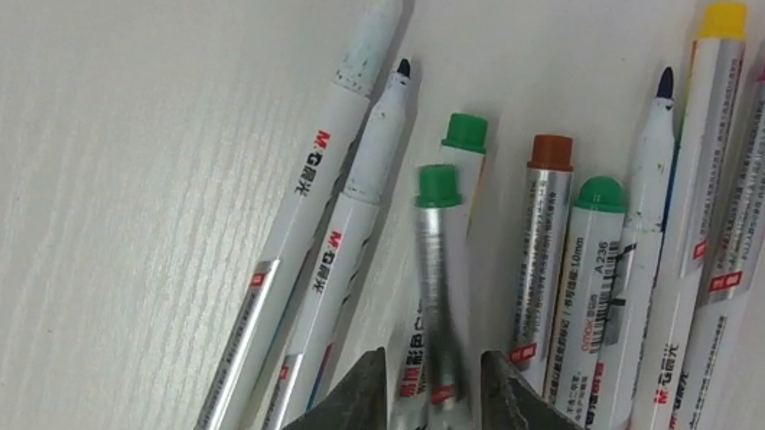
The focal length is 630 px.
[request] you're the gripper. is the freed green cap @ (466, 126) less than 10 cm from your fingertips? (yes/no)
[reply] Yes
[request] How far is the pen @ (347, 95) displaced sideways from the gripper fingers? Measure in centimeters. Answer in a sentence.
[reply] With respect to the gripper tips, the lateral displacement of the pen @ (347, 95) is 1.9 cm left.
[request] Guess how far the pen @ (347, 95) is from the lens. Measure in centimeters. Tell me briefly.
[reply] The pen @ (347, 95) is at a depth of 14.1 cm.
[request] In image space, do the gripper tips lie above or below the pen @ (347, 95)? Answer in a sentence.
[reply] In the picture, the gripper tips are below the pen @ (347, 95).
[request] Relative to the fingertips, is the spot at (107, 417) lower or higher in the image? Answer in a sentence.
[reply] The spot at (107, 417) is lower in the image.
